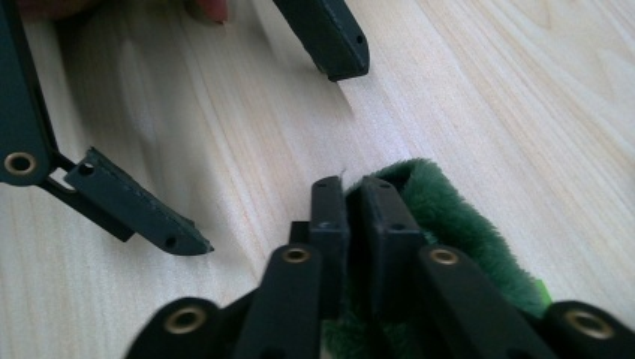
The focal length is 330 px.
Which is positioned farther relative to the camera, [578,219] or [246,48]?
[246,48]

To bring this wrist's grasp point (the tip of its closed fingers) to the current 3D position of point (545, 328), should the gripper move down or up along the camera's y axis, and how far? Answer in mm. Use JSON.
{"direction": "down", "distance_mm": 18}

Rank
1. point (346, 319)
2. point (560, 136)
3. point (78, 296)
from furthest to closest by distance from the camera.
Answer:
point (560, 136), point (78, 296), point (346, 319)

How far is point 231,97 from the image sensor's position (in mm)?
133

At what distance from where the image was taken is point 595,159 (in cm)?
12.4

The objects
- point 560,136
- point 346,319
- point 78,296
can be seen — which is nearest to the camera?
point 346,319

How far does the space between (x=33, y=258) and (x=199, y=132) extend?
70 mm

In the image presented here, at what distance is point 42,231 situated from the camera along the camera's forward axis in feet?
0.372

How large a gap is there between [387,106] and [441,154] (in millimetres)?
29

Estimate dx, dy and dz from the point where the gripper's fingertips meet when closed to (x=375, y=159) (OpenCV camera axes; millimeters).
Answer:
(13, -14, 11)

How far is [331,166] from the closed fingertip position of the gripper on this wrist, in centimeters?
1.5

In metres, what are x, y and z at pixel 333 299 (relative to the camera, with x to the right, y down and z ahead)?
(0.004, 0.027, 0.074)

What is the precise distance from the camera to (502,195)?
0.118m

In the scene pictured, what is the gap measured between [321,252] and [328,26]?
80mm

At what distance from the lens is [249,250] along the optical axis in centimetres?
11.1

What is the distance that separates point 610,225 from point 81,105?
20.6cm

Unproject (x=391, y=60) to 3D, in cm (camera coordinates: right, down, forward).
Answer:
(3.2, -5.1, 14.0)

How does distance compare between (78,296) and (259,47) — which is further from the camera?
(259,47)

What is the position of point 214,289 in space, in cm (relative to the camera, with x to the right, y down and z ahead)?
(-3.3, 3.6, 10.6)

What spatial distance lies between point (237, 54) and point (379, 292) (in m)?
0.116

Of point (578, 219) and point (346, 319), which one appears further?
point (578, 219)

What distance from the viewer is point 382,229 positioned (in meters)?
0.071

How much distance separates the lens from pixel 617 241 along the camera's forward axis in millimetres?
113

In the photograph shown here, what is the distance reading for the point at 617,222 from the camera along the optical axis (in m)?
0.115

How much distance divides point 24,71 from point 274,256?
0.066 meters

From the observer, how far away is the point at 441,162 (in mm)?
123

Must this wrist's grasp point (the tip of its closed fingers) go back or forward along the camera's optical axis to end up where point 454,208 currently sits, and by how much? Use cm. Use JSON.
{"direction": "back", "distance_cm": 2.3}
